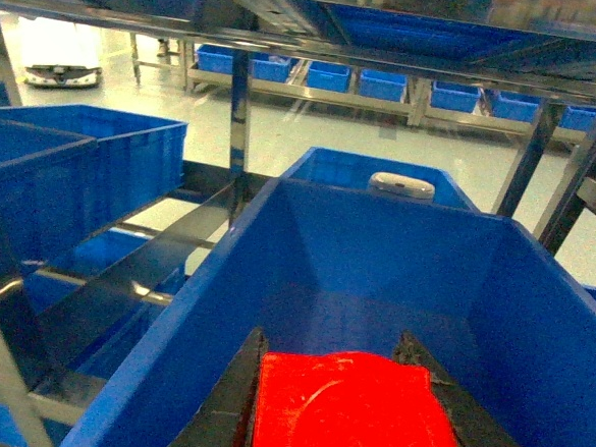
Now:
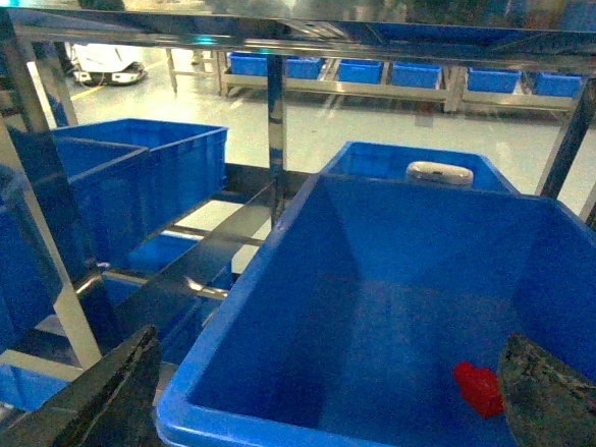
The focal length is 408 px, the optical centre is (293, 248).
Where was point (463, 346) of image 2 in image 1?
hidden
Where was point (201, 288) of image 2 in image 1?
[146, 293]
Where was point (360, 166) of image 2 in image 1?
[322, 173]
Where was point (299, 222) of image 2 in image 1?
[253, 229]
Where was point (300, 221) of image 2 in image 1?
[254, 228]
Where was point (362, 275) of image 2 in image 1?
[318, 286]
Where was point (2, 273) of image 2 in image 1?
out of view
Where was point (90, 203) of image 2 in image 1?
[21, 194]
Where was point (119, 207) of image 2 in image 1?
[58, 200]
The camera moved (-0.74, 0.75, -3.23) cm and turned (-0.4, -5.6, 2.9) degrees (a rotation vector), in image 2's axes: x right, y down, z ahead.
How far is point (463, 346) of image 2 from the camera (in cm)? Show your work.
In image 1: hidden, so can't triangulate
Estimated depth ~ 53.4 cm
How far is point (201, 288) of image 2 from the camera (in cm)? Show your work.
In image 1: (146, 293)
Lens distortion: small
With the camera's turn undone = (146, 293) rotated by (0.4, 5.6, -2.9) degrees = (192, 295)
Parallax in x = 192 - 201 = -9 px, too small to triangulate
Estimated depth ~ 71.1 cm
